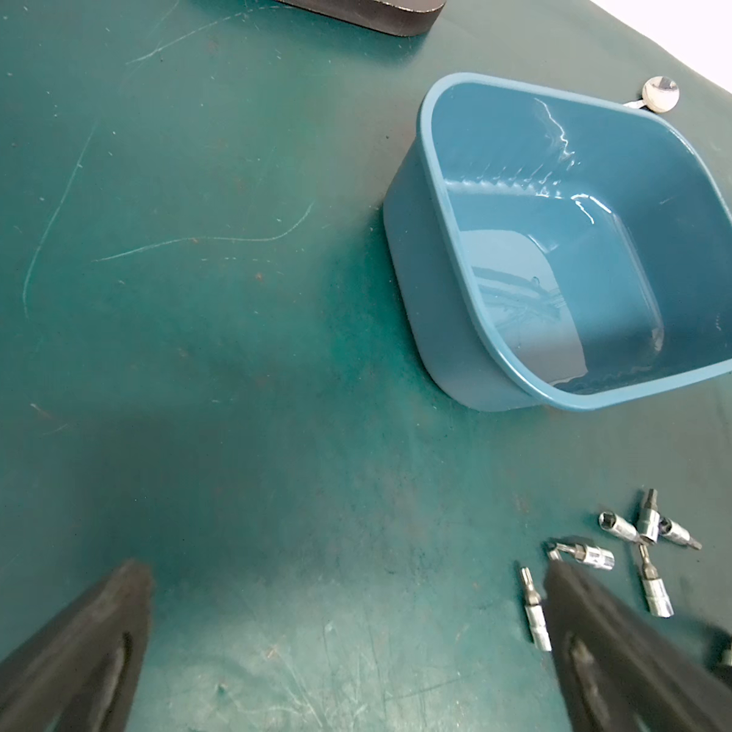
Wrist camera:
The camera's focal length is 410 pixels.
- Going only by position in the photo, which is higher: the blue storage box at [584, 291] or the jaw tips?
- The blue storage box at [584, 291] is higher in the photo.
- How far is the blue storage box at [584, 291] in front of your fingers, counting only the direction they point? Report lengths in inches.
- Along the gripper's pointing direction, the blue storage box at [584, 291] lies ahead of the fingertips by 8.1in.
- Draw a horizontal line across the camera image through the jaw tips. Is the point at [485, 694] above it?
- No.
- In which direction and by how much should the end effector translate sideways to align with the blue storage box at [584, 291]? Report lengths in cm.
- The horizontal offset in the image from the tool tip to the blue storage box at [584, 291] is 16.0cm right.
